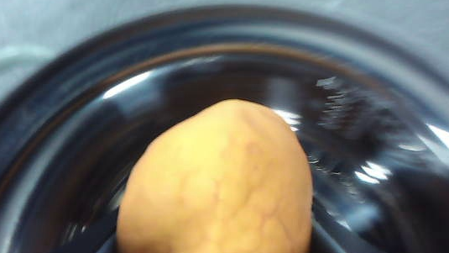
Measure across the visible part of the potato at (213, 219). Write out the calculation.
Actual span ≈ 5.3 cm
Edges: (117, 219), (311, 219)
Span in pixels = 311 − 117 = 194 px
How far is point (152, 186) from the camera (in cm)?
9.7
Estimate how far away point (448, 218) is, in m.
0.16
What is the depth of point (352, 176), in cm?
20.4
